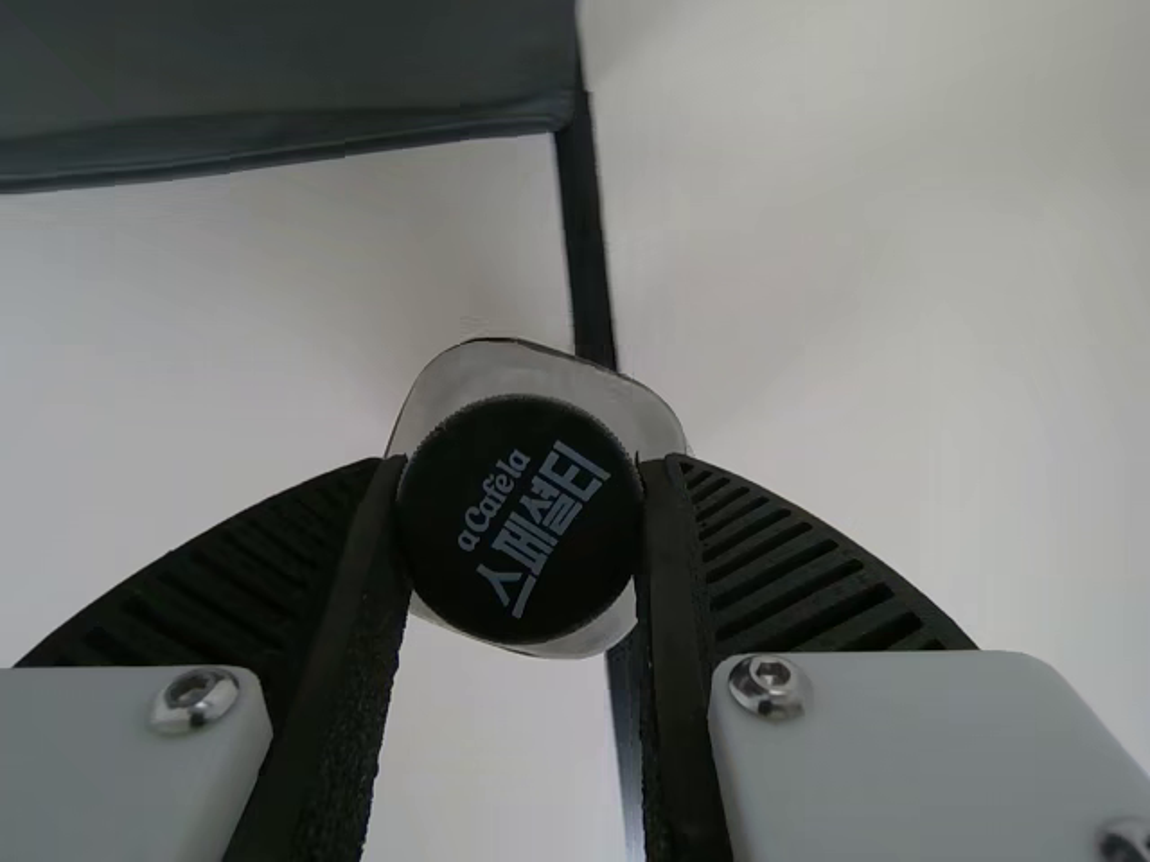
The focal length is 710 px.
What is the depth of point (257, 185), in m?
0.316
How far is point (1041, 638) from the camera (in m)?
0.316
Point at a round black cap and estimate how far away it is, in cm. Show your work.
Pixel: (521, 492)
Edge pixels: (519, 395), (519, 642)
Apparent span = 642 - 395 = 247 px
Real span ≈ 3.7 cm
Depth = focal length × real span / apparent span = 710 × 3.7 / 247 = 10.6 cm
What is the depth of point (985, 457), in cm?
32.0
